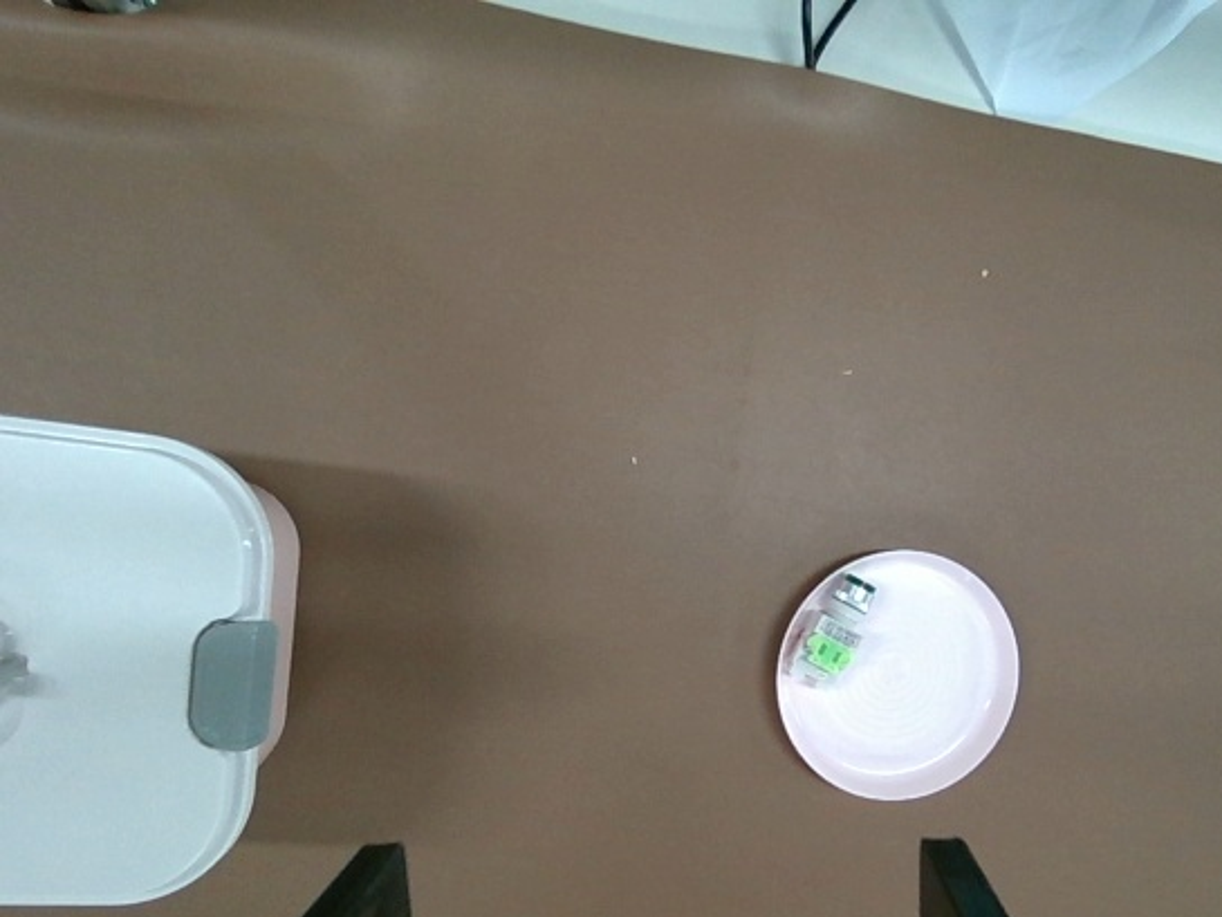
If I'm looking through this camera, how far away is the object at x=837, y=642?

24.1 in.

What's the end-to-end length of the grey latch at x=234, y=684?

2.6 in.

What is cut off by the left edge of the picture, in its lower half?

A white-lidded container

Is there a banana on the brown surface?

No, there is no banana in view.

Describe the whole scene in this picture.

A brown surface is seen from above, with a pale round plate on the right holding a small clear item with a bright green label. On the left is part of a container with a white lid and a grey clip. Two dark gripper tips show at the bottom edge, and black cables and a pale translucent material are at the top.

